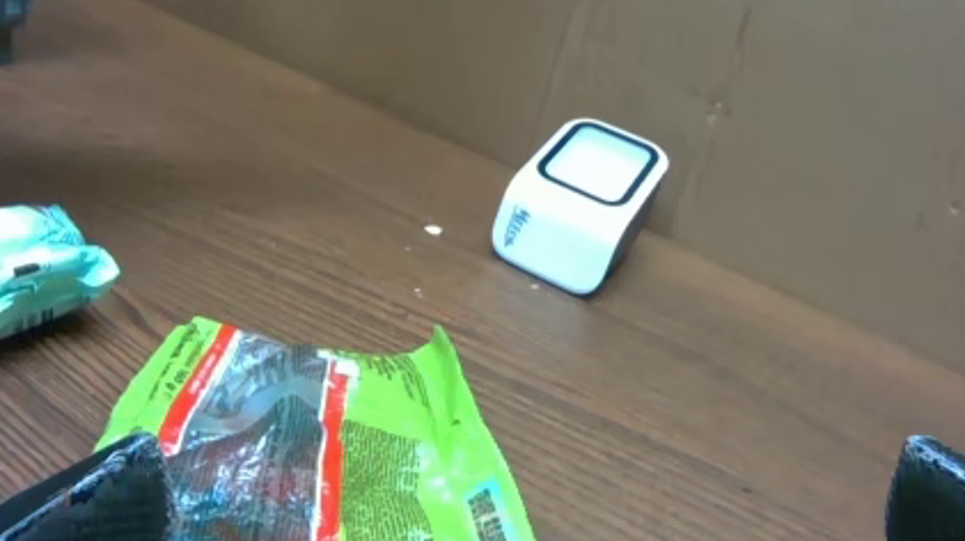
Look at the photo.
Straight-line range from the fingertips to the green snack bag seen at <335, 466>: 8.6 inches.
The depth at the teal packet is 12.8 inches.
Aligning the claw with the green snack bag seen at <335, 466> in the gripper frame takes 3.0 inches left and 5.6 inches down.
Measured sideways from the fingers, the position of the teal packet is 9.0 inches left.
